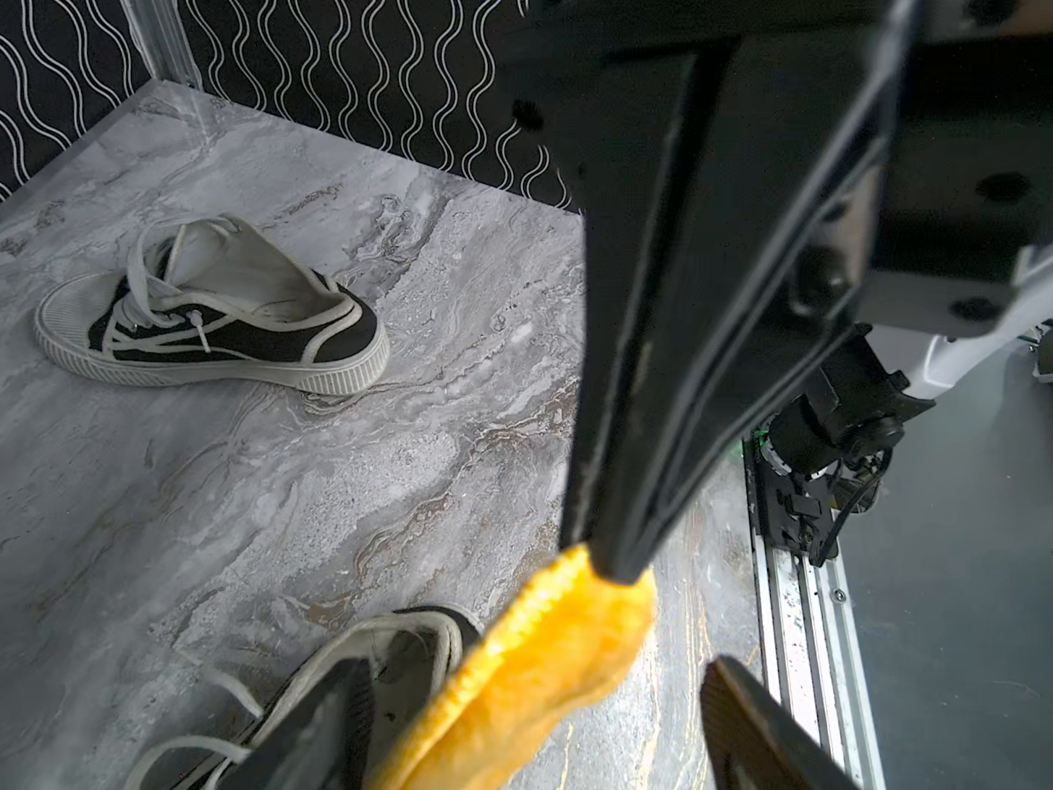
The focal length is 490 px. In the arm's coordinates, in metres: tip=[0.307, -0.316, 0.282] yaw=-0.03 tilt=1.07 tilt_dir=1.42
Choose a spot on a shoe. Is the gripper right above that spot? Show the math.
Shoe: pixel (213, 309)
Spot straight below the gripper: (542, 686)
Error right in the picture ≈ -0.186 m
Error up in the picture ≈ 0.219 m
Picture right, in the arm's axes = (cos(yaw), sin(yaw)) = (cos(-0.03), sin(-0.03)) = (1.000, -0.030)
Picture up, in the arm's axes = (-sin(yaw), cos(yaw)) = (0.030, 1.000)
Move = error right × picture right + error up × picture up = -0.186 × (1.000, -0.030) + 0.219 × (0.030, 1.000) = (-0.179, 0.225) m
New position = tip + move = (0.307, -0.316) + (-0.179, 0.225) = (0.128, -0.091) m
Distance to move = √((-0.179)² + 0.225²) = 0.288 m
Lined up (within 0.02 m)? 0.288 ≥ 0.02, so no
